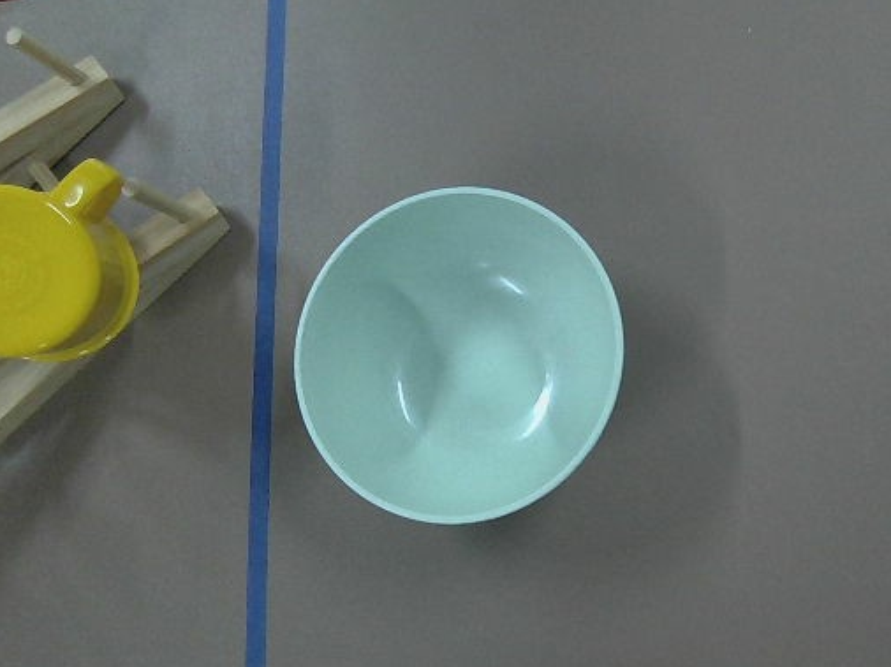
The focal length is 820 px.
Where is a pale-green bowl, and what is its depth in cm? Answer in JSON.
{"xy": [460, 342], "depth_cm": 37.6}
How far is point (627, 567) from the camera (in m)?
0.355
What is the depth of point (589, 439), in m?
0.311
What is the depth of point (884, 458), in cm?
34.3
